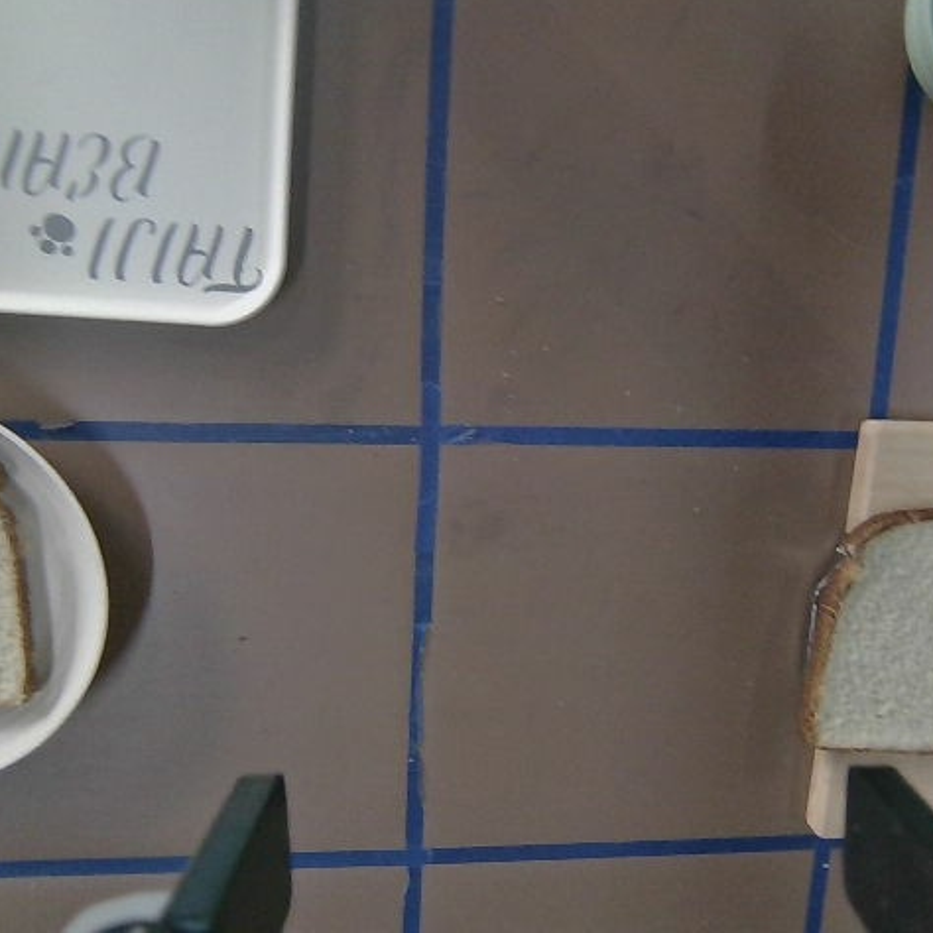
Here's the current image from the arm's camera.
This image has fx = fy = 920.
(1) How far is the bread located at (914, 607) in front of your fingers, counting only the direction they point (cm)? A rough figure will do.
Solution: 32 centimetres
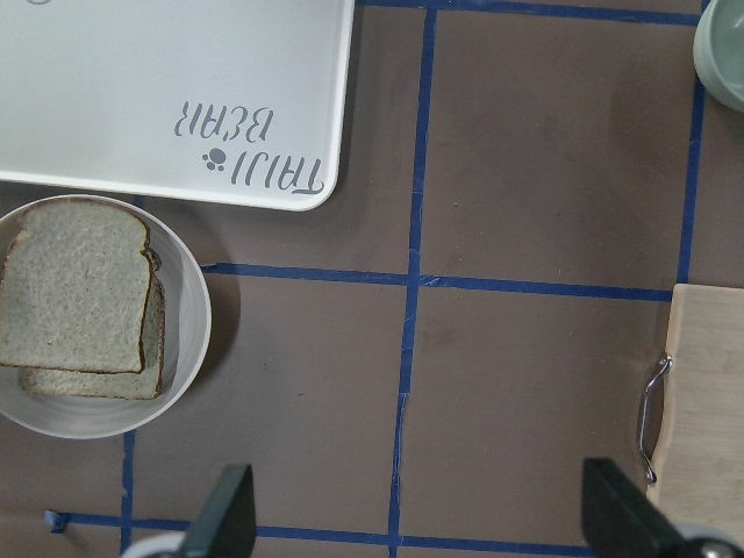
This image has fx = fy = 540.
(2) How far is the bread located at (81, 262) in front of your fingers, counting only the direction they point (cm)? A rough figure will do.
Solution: 28 centimetres
